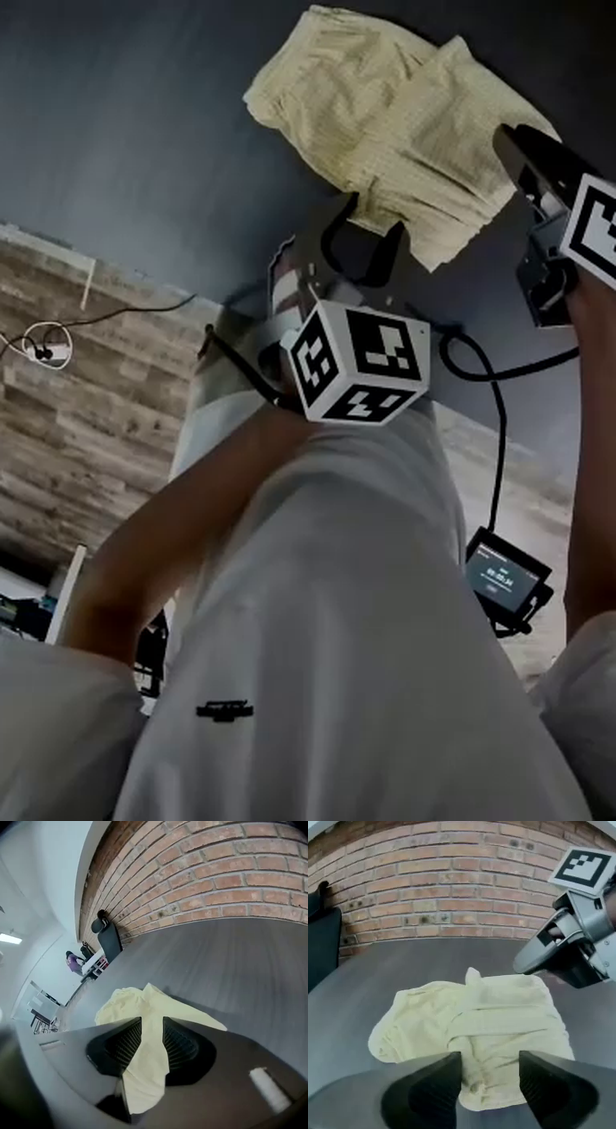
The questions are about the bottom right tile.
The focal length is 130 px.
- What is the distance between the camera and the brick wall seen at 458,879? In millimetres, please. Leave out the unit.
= 525
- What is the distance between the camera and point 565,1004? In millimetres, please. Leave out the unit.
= 222
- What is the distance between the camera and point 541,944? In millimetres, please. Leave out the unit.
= 143
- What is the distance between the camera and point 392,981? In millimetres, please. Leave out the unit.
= 339
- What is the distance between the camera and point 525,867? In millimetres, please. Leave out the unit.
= 465
